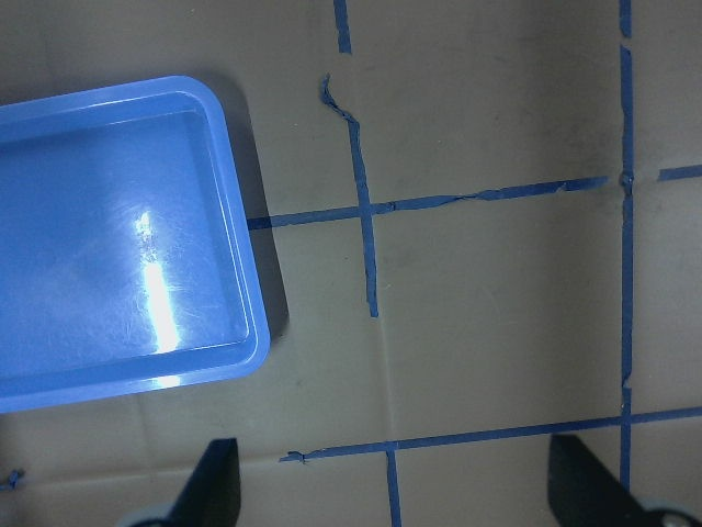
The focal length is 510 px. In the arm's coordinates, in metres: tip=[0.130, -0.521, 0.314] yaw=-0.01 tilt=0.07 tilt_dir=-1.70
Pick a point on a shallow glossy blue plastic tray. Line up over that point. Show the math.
Shallow glossy blue plastic tray: pixel (129, 291)
Going straight down, the gripper lands at: (370, 271)
Error right in the image: about -0.225 m
Error up in the image: about -0.014 m
Image right, in the arm's axes = (cos(yaw), sin(yaw)) = (cos(-0.01), sin(-0.01)) = (1.000, -0.010)
Image up, in the arm's axes = (-sin(yaw), cos(yaw)) = (0.010, 1.000)
Move = error right * image right + error up * image up = -0.225 * (1.000, -0.010) + (-0.014) * (0.010, 1.000) = (-0.225, -0.012) m
New position = tip + move = (0.130, -0.521) + (-0.225, -0.012) = (-0.095, -0.533) m
Length of the move = sqrt((-0.225)^2 + (-0.012)^2) = 0.225 m
Lined up before the move (within 0.02 m)? 0.225 >= 0.02, so no
